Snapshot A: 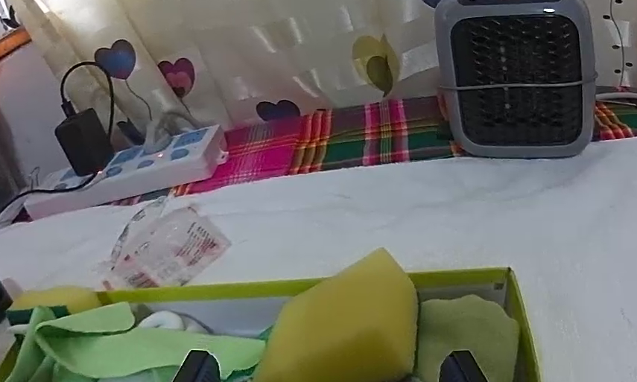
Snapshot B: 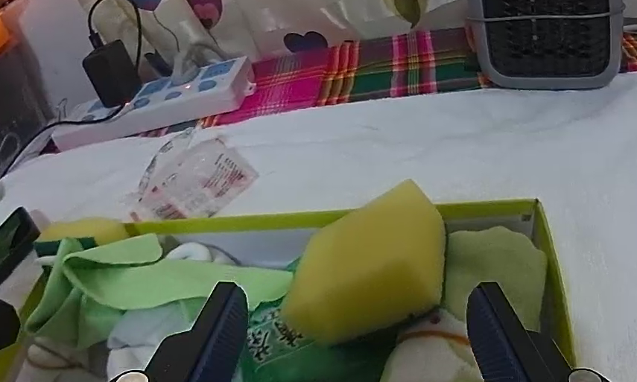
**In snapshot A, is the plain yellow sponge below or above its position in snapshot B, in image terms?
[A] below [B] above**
[A] below

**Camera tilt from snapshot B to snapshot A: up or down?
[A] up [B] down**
[A] up

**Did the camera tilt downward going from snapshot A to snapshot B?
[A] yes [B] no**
[A] yes

